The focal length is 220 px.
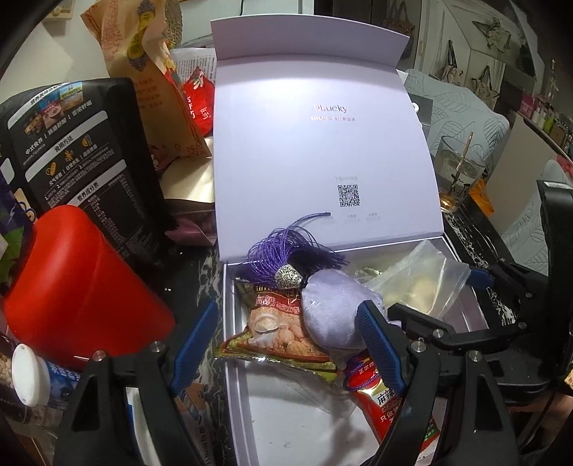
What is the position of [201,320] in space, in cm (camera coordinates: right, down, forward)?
(-3.7, 3.5, 8.9)

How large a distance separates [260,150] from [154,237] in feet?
0.472

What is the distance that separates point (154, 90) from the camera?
0.405ft

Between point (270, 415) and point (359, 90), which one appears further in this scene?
point (359, 90)

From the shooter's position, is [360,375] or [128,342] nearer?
[128,342]

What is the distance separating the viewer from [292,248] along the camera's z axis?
0.161 meters

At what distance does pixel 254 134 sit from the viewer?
0.567 feet

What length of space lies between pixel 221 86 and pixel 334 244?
187mm

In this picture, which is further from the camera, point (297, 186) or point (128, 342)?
point (297, 186)

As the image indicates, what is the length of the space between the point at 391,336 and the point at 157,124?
24.0 centimetres

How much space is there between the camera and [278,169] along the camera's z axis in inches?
6.84

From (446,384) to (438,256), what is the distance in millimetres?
148

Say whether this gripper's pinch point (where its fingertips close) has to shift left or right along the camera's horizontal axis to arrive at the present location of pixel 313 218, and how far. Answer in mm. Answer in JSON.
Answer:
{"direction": "right", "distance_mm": 23}

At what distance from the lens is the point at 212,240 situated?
0.239 meters

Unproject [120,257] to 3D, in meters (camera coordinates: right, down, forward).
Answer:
(-0.118, 0.011, 0.125)

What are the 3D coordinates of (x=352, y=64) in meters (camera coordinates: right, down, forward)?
(0.079, -0.207, 0.184)

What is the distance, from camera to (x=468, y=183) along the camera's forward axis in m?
0.233

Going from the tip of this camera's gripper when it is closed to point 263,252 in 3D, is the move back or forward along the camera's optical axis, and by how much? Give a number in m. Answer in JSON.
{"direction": "forward", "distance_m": 0.029}

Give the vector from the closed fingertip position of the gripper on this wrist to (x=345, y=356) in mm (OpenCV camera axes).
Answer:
(44, 47, 8)

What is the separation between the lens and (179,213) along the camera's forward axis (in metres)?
0.216

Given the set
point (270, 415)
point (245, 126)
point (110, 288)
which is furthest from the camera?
point (245, 126)

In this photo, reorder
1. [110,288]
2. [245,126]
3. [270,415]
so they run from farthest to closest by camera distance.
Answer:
[245,126]
[270,415]
[110,288]

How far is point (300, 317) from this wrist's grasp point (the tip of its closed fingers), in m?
0.015

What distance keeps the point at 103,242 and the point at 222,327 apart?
13.3cm

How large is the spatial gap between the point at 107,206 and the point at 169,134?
0.308 feet

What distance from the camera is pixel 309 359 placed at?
122 millimetres

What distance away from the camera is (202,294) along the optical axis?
0.215 meters
